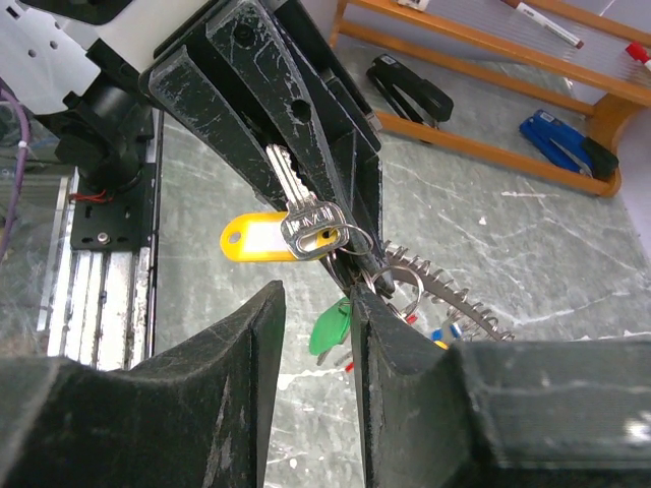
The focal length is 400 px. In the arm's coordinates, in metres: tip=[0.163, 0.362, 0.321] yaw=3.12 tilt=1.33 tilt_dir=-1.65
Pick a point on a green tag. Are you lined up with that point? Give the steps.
Green tag: pixel (333, 324)
Spot straight below the gripper: (266, 378)
Gap right in the picture ≈ 0.009 m
Gap up in the picture ≈ -0.008 m (as if seen from straight overhead; perspective puts the point's pixel above the landing spot)
Picture right, in the arm's axes = (cos(yaw), sin(yaw)) = (cos(3.12), sin(3.12)) = (-1.000, 0.022)
Picture up, in the arm's axes = (-sin(yaw), cos(yaw)) = (-0.022, -1.000)
Move = gap right × picture right + gap up × picture up = 0.009 × (-1.000, 0.022) + (-0.008) × (-0.022, -1.000) = (-0.009, 0.008) m
New position = tip + move = (0.163, 0.362) + (-0.009, 0.008) = (0.154, 0.370) m
Distance to move = √((-0.009)² + 0.008²) = 0.012 m
Lined up (within 0.02 m)? 0.012 < 0.02, so yes
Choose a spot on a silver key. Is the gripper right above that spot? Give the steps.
Silver key: pixel (310, 216)
Spot straight below the gripper: (266, 378)
Gap right in the picture ≈ -0.008 m (as if seen from straight overhead; perspective puts the point's pixel right of the landing spot)
Gap up in the picture ≈ 0.024 m
Picture right, in the arm's axes = (cos(yaw), sin(yaw)) = (cos(3.12), sin(3.12)) = (-1.000, 0.022)
Picture up, in the arm's axes = (-sin(yaw), cos(yaw)) = (-0.022, -1.000)
Move = gap right × picture right + gap up × picture up = -0.008 × (-1.000, 0.022) + 0.024 × (-0.022, -1.000) = (0.007, -0.024) m
New position = tip + move = (0.163, 0.362) + (0.007, -0.024) = (0.170, 0.338) m
Distance to move = √(0.007² + (-0.024)²) = 0.025 m
Lined up (within 0.02 m)? 0.025 ≥ 0.02, so no
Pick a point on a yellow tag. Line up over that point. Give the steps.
Yellow tag: pixel (251, 239)
Spot straight below the gripper: (266, 378)
Gap right in the picture ≈ -0.028 m
Gap up in the picture ≈ 0.018 m
Picture right, in the arm's axes = (cos(yaw), sin(yaw)) = (cos(3.12), sin(3.12)) = (-1.000, 0.022)
Picture up, in the arm's axes = (-sin(yaw), cos(yaw)) = (-0.022, -1.000)
Move = gap right × picture right + gap up × picture up = -0.028 × (-1.000, 0.022) + 0.018 × (-0.022, -1.000) = (0.028, -0.019) m
New position = tip + move = (0.163, 0.362) + (0.028, -0.019) = (0.191, 0.343) m
Distance to move = √(0.028² + (-0.019)²) = 0.034 m
Lined up already (within 0.02 m)? 0.034 ≥ 0.02, so no
